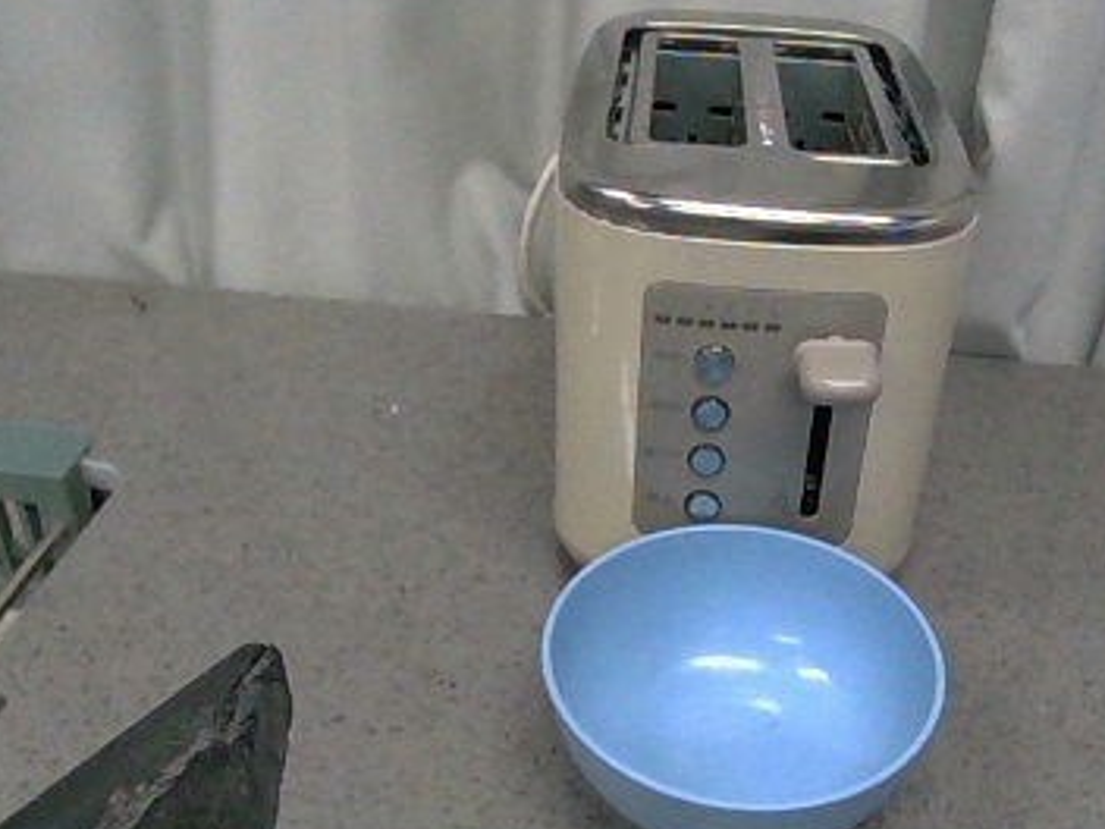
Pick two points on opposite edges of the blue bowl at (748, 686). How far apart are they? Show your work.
Physical span ≈ 13.0 cm
Opposite edges: (550, 690), (943, 690)
Span in the image = 943 − 550 = 393 px
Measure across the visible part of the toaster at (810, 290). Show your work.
Physical span ≈ 14.3 cm
Opposite edges: (557, 283), (959, 295)
Span in the image = √((959 − 557)² + (295 − 283)²) = 402 px
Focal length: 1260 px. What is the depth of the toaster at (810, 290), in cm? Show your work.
Depth = focal length × physical span / span in the image = 1260 × 14.3 / 402 = 44.8 cm
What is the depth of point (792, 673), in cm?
47.7
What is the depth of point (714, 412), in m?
0.454
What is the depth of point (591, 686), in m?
0.442
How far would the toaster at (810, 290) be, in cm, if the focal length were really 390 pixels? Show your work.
Depth = focal length × physical span / span in the image = 390 × 14.3 / 402 = 13.9 cm
